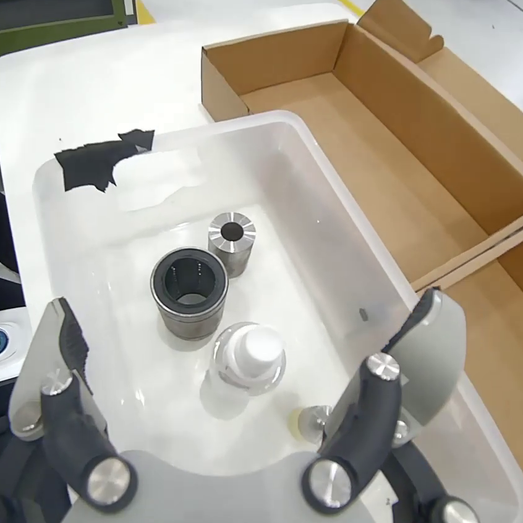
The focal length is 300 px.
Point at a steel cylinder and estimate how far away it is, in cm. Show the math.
Pixel: (232, 243)
Endpoints: (207, 237), (251, 250)
Apparent size = sqrt((251 - 207)^2 + (250 - 237)^2) = 46 px
Actual size: about 3.5 cm
Distance from the camera = focal length * actual size / apparent size = 300 * 3.5 / 46 = 22.8 cm
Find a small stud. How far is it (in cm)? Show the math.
Pixel: (312, 422)
Endpoints: (306, 441), (317, 405)
Apparent size = sqrt((317 - 306)^2 + (441 - 405)^2) = 38 px
Actual size: about 2.5 cm
Distance from the camera = focal length * actual size / apparent size = 300 * 2.5 / 38 = 19.7 cm
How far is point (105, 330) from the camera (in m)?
0.242
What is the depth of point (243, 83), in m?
0.365
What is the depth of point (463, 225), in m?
0.314
